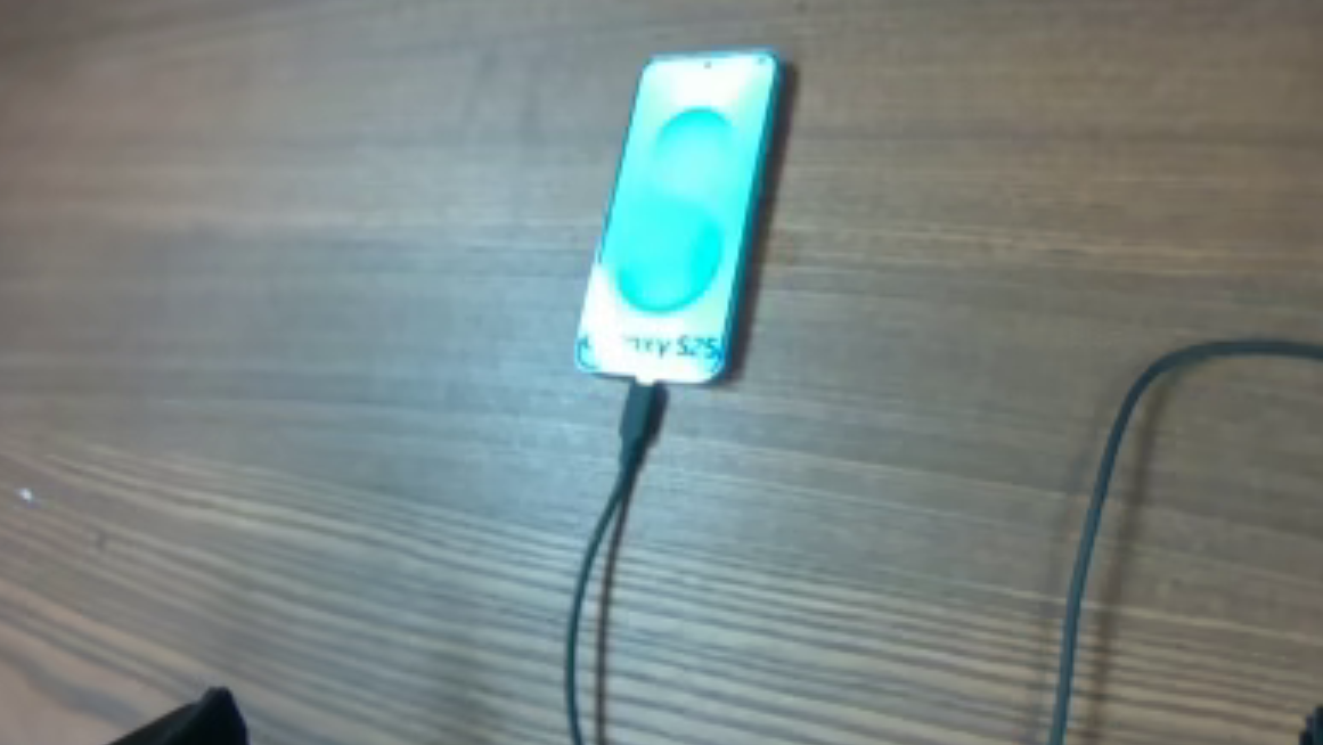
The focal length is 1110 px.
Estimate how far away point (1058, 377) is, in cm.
39.7
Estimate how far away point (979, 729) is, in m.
0.371
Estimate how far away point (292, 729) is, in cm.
47.0
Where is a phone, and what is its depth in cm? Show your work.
Location: (661, 309)
Edges: (647, 379), (710, 54)
Size in the image = √((710 − 647)² + (379 − 54)²) = 331 px
Actual size ≈ 14.7 cm
Depth = focal length × actual size / size in the image = 1110 × 14.7 / 331 = 49.3 cm
